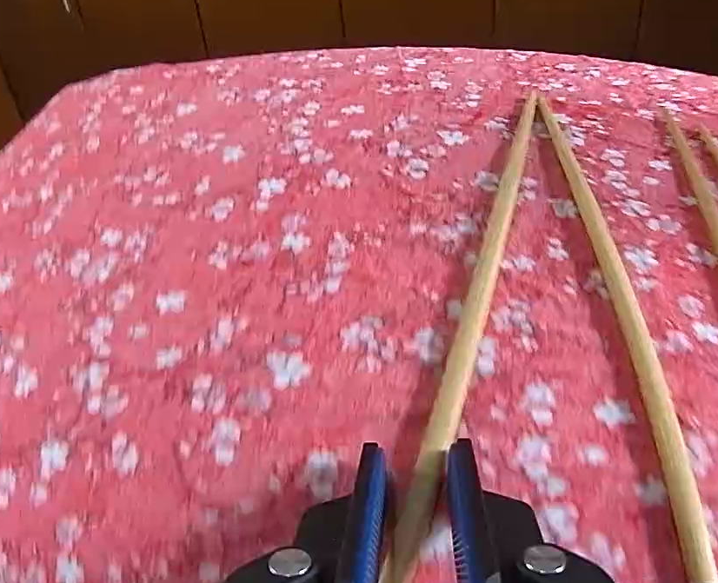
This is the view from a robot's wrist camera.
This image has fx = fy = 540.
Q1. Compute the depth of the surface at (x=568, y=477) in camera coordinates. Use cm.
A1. about 12.0 centimetres

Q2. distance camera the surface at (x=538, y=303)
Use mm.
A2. about 158 millimetres

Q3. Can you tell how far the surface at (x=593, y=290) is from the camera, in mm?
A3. about 159 millimetres

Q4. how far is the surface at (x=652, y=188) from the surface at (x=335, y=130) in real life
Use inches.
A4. about 5.5 inches

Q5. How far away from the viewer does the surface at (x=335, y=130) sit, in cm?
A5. about 23.5 centimetres

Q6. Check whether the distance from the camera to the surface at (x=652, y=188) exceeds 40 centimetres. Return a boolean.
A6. false

